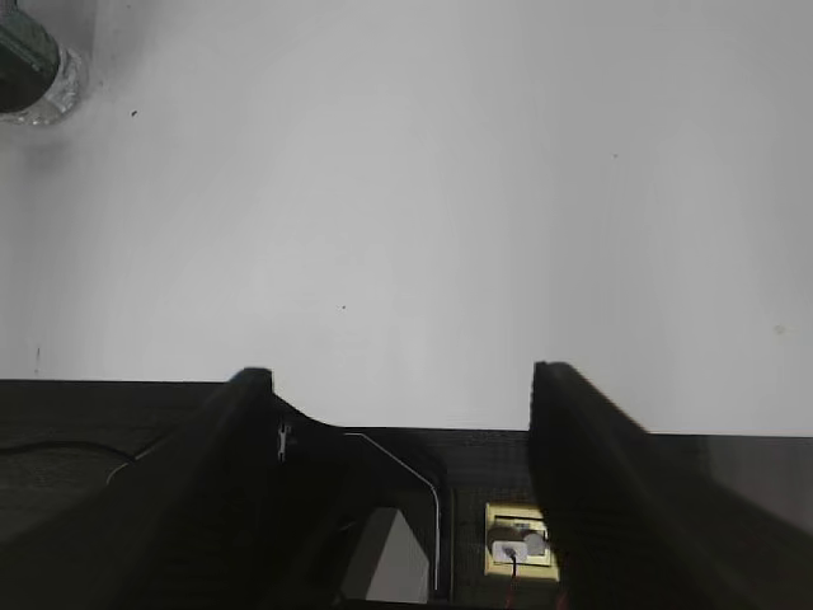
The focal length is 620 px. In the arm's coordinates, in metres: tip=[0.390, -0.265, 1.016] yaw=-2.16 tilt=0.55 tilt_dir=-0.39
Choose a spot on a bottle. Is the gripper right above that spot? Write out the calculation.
Bottle: at (33, 76)
Where the gripper would land: (445, 369)
Offset right in the picture ~ -0.227 m
Offset up in the picture ~ 0.167 m
Picture right, in the arm's axes = (cos(yaw), sin(yaw)) = (cos(-2.16), sin(-2.16)) = (-0.556, -0.831)
Picture up, in the arm's axes = (-sin(yaw), cos(yaw)) = (0.831, -0.556)
Move = offset right * picture right + offset up * picture up = -0.227 * (-0.556, -0.831) + 0.167 * (0.831, -0.556) = (0.265, 0.096) m
Goal = tip + move = (0.390, -0.265) + (0.265, 0.096) = (0.655, -0.169) m
Length of the move = sqrt(0.265**2 + 0.096**2) = 0.282 m
Lined up (within 0.02 m)? 0.282 >= 0.02, so no
